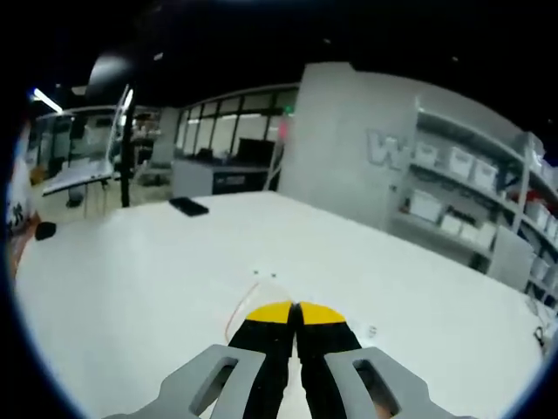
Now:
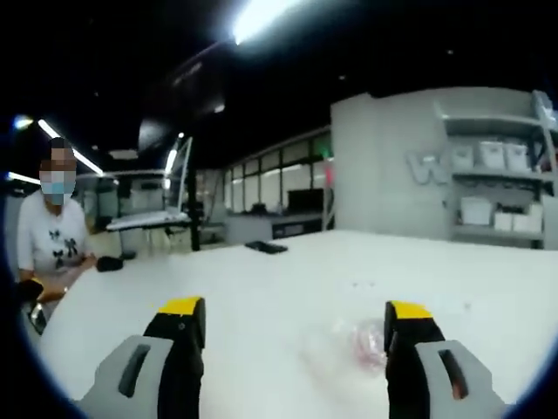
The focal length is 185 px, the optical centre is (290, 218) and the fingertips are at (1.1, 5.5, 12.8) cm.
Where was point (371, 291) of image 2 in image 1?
[271, 283]
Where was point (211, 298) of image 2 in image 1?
[122, 266]
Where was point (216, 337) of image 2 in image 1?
[119, 314]
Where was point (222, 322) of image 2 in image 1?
[126, 298]
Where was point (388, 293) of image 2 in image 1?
[289, 289]
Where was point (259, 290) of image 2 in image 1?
[164, 263]
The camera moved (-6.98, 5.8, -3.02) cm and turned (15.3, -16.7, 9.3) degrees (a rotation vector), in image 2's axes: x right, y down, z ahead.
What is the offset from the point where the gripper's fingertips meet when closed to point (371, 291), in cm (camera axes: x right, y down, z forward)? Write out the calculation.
In image 1: (271, 283)
Lens distortion: too large to triangulate
Depth ≈ 30.6 cm
Right of the camera ≈ 15.3 cm
Down from the camera ≈ 13.7 cm
Offset = (right, down, depth) − fingertips = (15.3, 13.7, 30.6) − (1.1, 5.5, 12.8) = (14.2, 8.2, 17.8) cm
Would closing now pinch that exact spot? no
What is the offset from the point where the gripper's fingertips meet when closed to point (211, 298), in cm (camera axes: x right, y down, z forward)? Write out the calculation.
In image 1: (122, 266)
Lens distortion: too large to triangulate
Depth ≈ 28.7 cm
Right of the camera ≈ -14.2 cm
Down from the camera ≈ 14.3 cm
Offset = (right, down, depth) − fingertips = (-14.2, 14.3, 28.7) − (1.1, 5.5, 12.8) = (-15.3, 8.8, 15.9) cm
Would closing now pinch that exact spot? no
